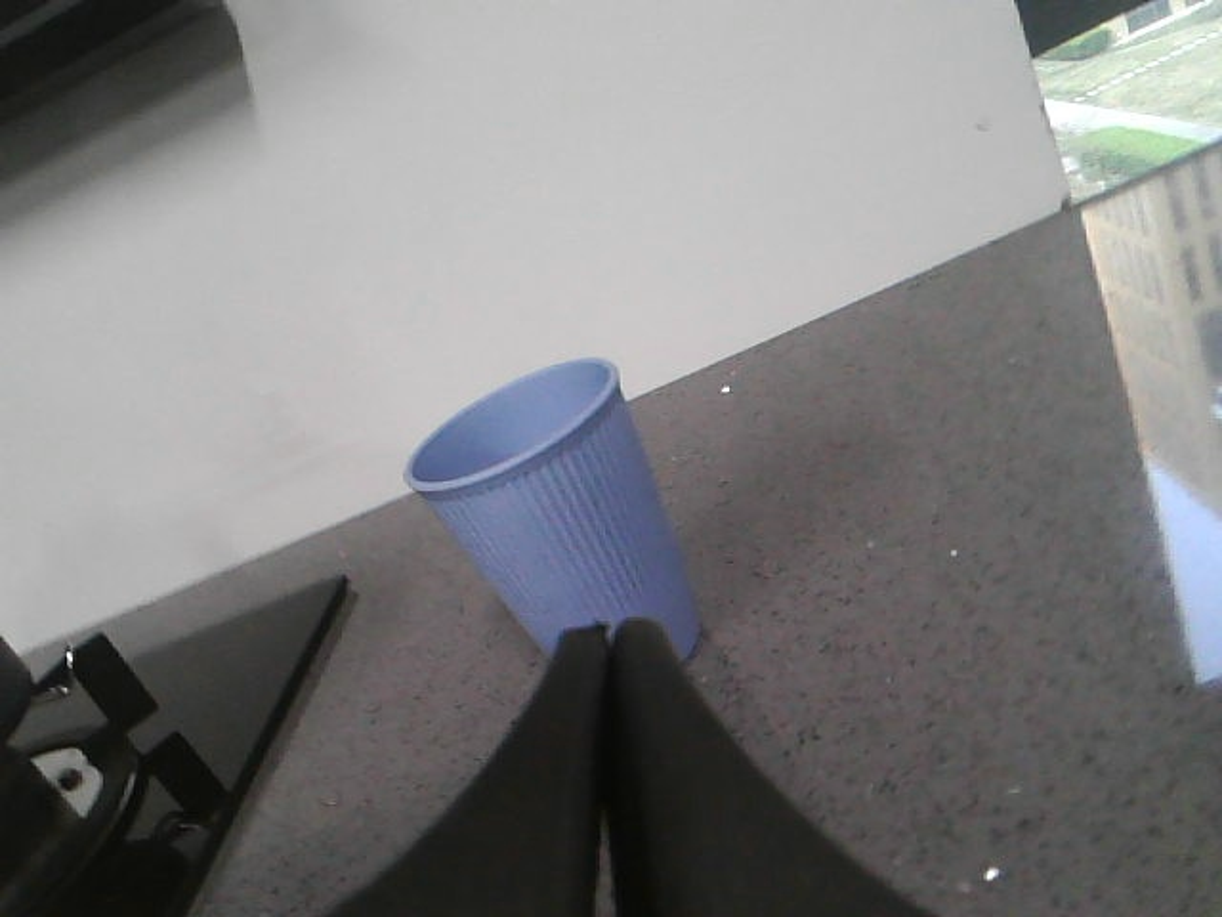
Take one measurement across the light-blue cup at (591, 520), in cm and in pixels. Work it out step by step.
Real size ≈ 6.5 cm
Edge pixels: (475, 561), (659, 497)
Apparent size = √((659 − 475)² + (561 − 497)²) = 195 px
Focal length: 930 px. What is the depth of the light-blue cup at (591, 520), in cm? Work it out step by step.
Depth = focal length × real size / apparent size = 930 × 6.5 / 195 = 31.0 cm
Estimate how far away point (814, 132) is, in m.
0.548
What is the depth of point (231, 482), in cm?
63.3
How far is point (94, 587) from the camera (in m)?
0.666
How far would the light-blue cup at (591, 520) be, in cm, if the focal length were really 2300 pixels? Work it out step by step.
Depth = focal length × real size / apparent size = 2300 × 6.5 / 195 = 76.7 cm
